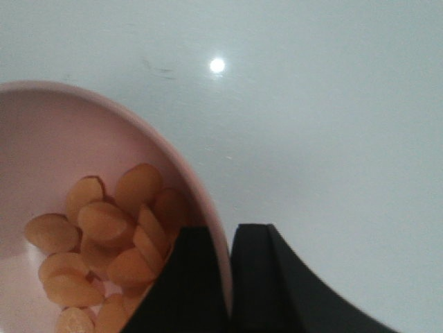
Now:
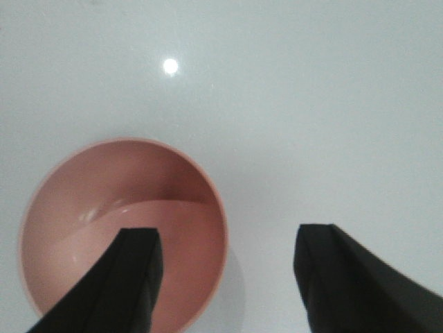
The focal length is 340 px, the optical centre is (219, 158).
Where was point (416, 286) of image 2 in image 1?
on the gripper
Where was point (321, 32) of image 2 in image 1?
[438, 114]
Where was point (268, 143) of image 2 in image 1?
[369, 252]
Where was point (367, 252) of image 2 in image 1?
on the gripper
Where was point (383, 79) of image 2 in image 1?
out of view
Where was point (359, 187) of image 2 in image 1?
out of view
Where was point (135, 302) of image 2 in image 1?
on the gripper
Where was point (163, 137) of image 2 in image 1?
hidden
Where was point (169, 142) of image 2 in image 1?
hidden
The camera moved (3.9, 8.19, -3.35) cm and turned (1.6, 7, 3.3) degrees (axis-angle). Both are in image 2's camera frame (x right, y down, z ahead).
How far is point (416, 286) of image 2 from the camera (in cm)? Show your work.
Same point in image 1: it moves with the camera, so can't triangulate
Depth ≈ 7.6 cm
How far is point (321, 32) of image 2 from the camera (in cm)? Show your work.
Same point in image 1: (438, 114)
Lens distortion: small
With the camera's turn undone = (438, 114) rotated by (-1.6, -7, -3.3) degrees = (380, 116)
Parallax in y = 116 - 32 = 84 px
Pixels from centre = 116 - 158 = -42 px
Depth = (focal length × move down - pixels from centre × move ahead) / parallax = (340 × 8.19 - (-42) × (-3.35)) / 84 = (2784.6 - 140.7) / 84 = 2643.9 / 84 = 31.5 cm
